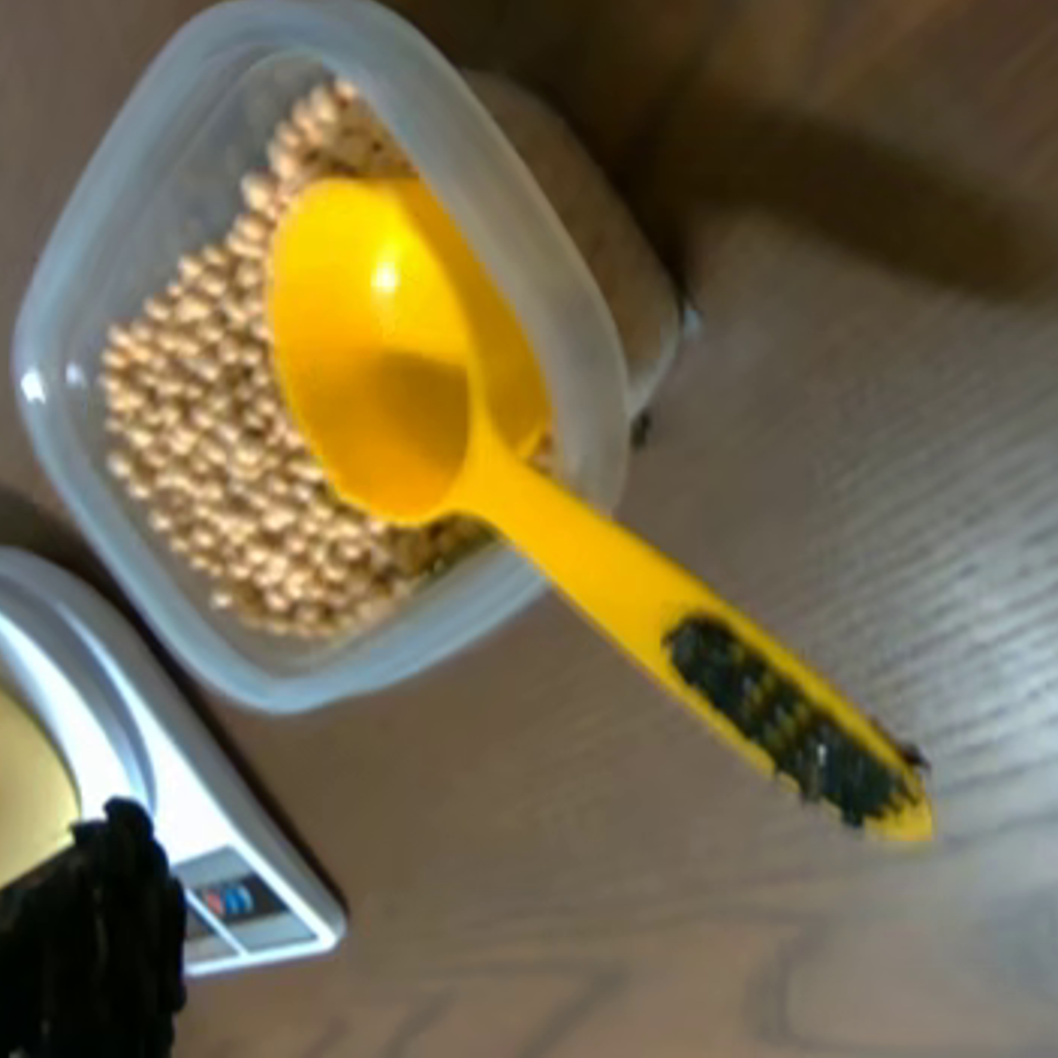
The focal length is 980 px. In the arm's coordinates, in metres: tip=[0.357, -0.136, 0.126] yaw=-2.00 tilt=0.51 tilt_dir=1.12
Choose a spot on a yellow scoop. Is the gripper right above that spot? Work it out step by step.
Yellow scoop: pixel (408, 369)
Going straight down, the gripper lands at: (936, 438)
Error right in the image ~ -0.097 m
Error up in the image ~ 0.015 m
Image right, in the arm's axes = (cos(yaw), sin(yaw)) = (cos(-2.00), sin(-2.00)) = (-0.416, -0.909)
Image up, in the arm's axes = (-sin(yaw), cos(yaw)) = (0.909, -0.416)
Move = error right * image right + error up * image up = -0.097 * (-0.416, -0.909) + 0.015 * (0.909, -0.416) = (0.054, 0.082) m
New position = tip + move = (0.357, -0.136) + (0.054, 0.082) = (0.411, -0.054) m
Distance to move = sqrt(0.054**2 + 0.082**2) = 0.098 m
Lined up (within 0.02 m)? 0.098 >= 0.02, so no
